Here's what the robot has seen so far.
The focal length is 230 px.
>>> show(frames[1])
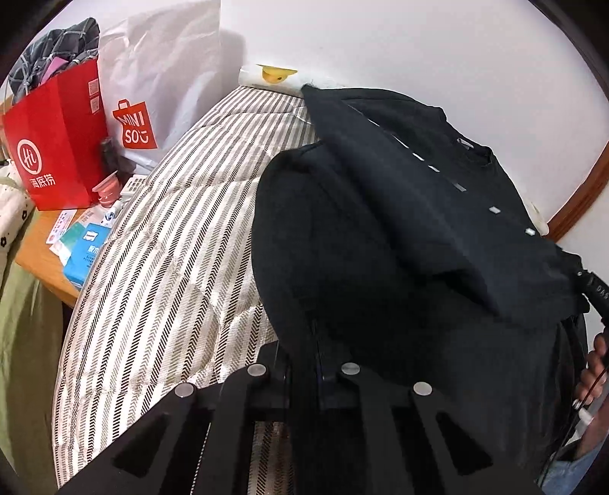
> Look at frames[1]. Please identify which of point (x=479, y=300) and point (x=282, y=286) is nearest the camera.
point (x=282, y=286)
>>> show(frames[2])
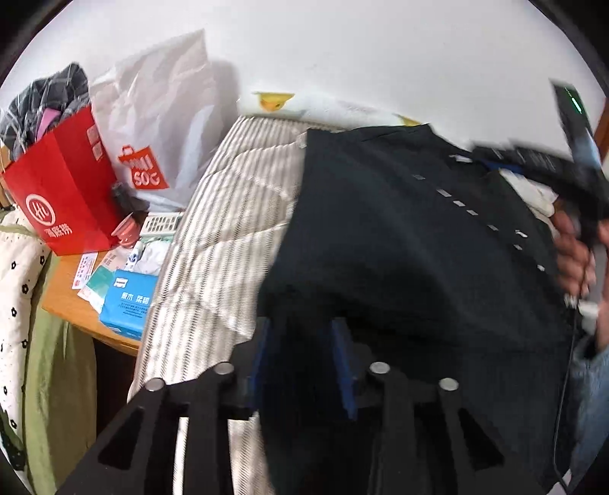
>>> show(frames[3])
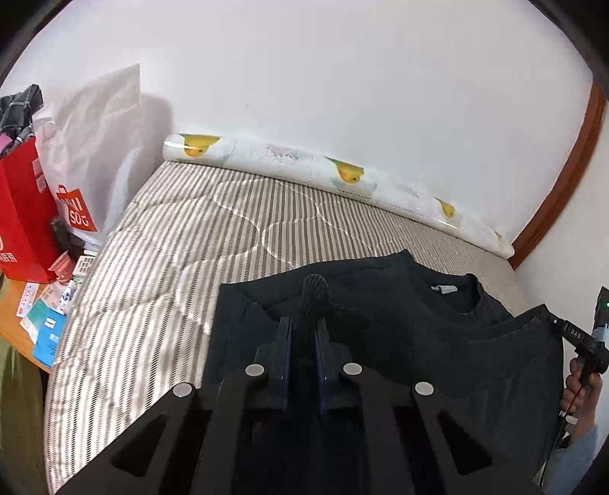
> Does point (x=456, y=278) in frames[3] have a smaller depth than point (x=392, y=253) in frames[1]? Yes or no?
no
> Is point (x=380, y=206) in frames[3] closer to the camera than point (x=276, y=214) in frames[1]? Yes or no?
no
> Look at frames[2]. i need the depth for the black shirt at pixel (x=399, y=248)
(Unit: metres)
0.171 m
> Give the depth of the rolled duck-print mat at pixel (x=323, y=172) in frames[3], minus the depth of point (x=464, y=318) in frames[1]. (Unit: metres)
0.200 m
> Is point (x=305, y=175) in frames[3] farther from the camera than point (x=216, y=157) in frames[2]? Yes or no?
yes
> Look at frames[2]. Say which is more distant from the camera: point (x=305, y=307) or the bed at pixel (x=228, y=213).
the bed at pixel (x=228, y=213)
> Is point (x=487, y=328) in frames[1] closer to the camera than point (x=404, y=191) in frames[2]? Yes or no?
yes
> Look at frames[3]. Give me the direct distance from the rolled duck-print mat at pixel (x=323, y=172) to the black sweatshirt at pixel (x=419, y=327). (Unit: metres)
0.256 m
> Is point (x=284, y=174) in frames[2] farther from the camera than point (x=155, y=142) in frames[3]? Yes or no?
no
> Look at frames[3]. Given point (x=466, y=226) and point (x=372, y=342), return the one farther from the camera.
point (x=466, y=226)
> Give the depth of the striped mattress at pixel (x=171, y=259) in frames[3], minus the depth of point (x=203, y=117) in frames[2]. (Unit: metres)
-0.093 m
